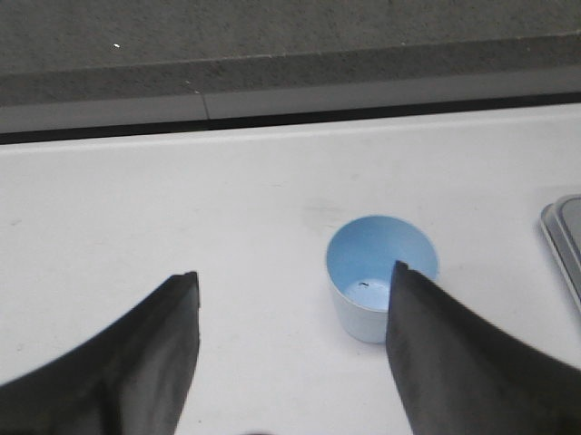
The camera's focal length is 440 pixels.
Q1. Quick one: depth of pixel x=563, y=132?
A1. About 47.2 centimeters.

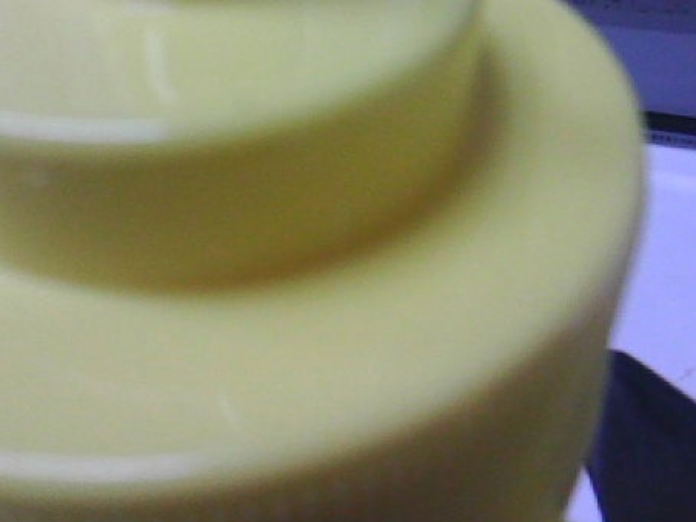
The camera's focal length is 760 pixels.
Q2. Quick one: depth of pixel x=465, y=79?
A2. About 7.7 centimeters.

